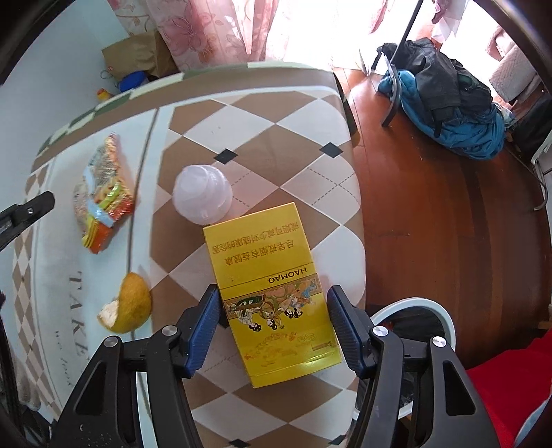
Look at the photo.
The point at (342, 85) is less than 0.36 m from camera, true?
=> no
Depth to the point at (258, 390), please. Report lengths in metres. No need to be exact.
=> 0.12 m
In this image, which is closer: the point at (431, 217) or the point at (197, 92)?
=> the point at (197, 92)
How far is the point at (232, 328) from where the picture was taken, in metres? No need to be exact.
=> 0.11 m
Give me the depth of the point at (166, 179). Report lengths in metres. No need to be exact.
=> 0.16 m
What's the as-the-crow-flies distance from the point at (232, 328) to the point at (342, 85), in metres? No need to be exact.
=> 0.95 m
